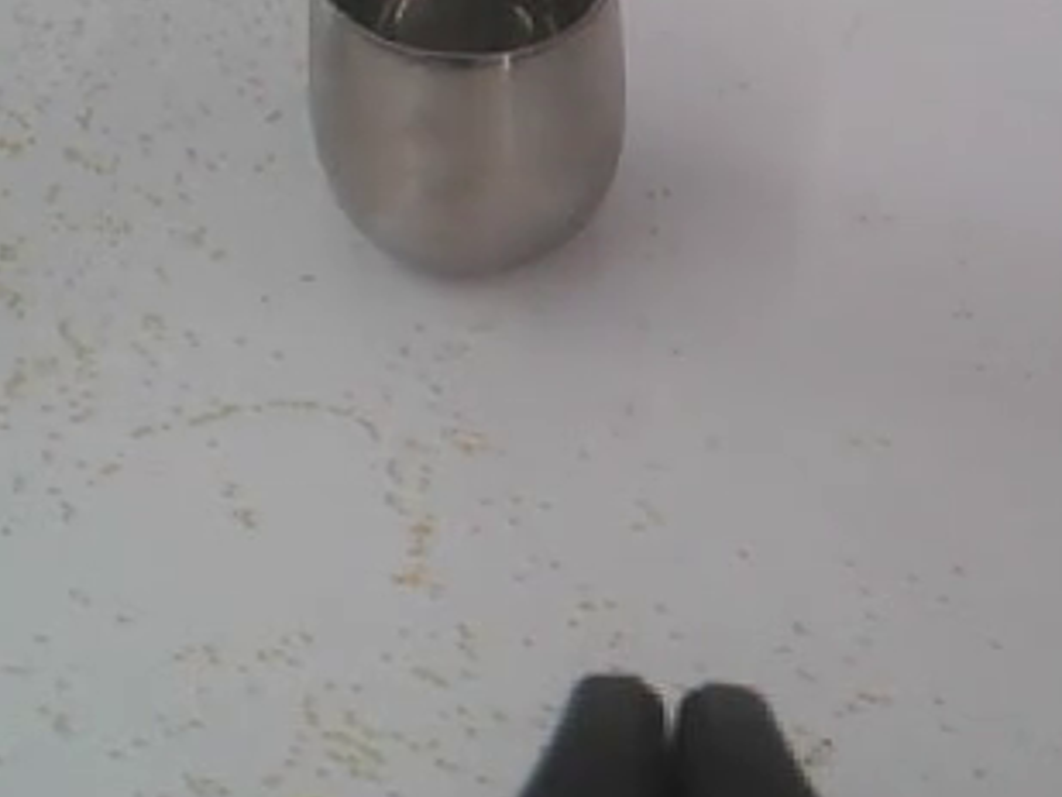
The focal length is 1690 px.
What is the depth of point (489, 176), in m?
0.378
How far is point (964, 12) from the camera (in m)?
0.490
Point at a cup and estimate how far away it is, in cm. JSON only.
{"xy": [462, 70], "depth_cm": 35.6}
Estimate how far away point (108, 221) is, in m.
0.420
